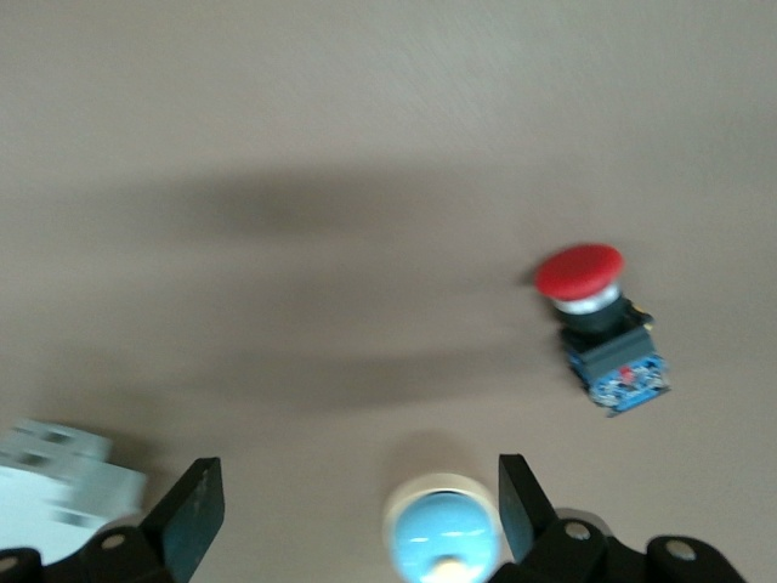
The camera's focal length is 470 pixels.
If a laser dot intended for the red push button at (601, 323) fell on the blue bell at (444, 535), would the dot be off to the left or right of where it should be? Format: JSON
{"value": "left"}
Is a leftward sweep from the image centre the one that risks meeting the red push button at (601, 323)? Format: JSON
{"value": "no"}
